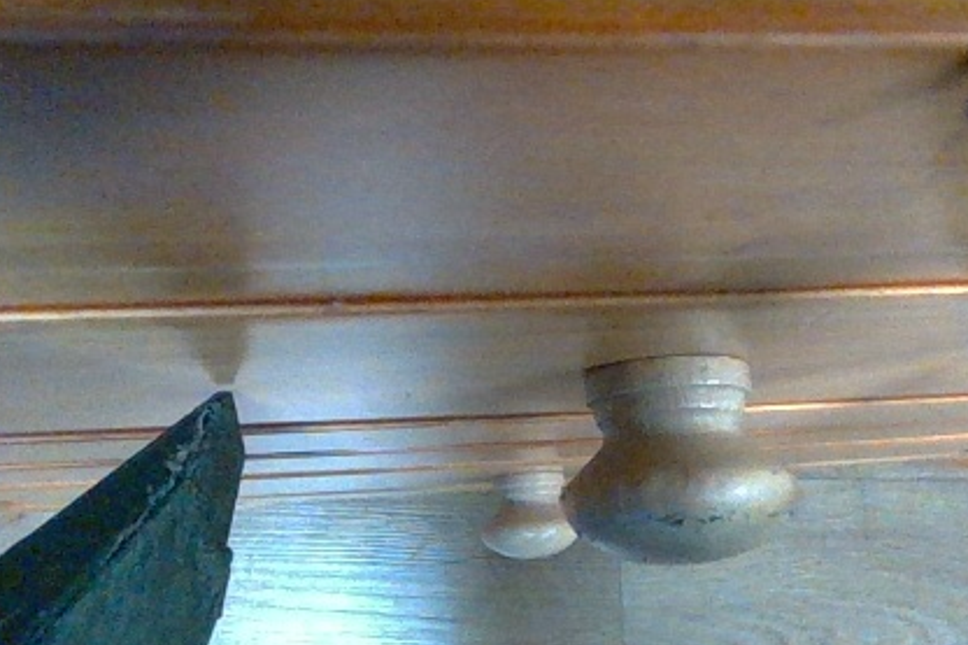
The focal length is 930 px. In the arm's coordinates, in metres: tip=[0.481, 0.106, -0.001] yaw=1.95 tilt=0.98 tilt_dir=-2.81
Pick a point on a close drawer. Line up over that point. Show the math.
Close drawer: at (485, 175)
Where the gripper would land: (602, 416)
Error right in the image ≈ -0.015 m
Error up in the image ≈ 0.004 m
Image right, in the arm's axes = (cos(yaw), sin(yaw)) = (cos(1.95), sin(1.95)) = (-0.370, 0.929)
Image up, in the arm's axes = (-sin(yaw), cos(yaw)) = (-0.929, -0.370)
Move = error right × image right + error up × image up = -0.015 × (-0.370, 0.929) + 0.004 × (-0.929, -0.370) = (0.002, -0.015) m
Goal = tip + move = (0.481, 0.106) + (0.002, -0.015) = (0.483, 0.091) m
Length of the move = √(0.002² + (-0.015)²) = 0.015 m
Lined up to begin with (within 0.02 m)? 0.015 < 0.02, so yes
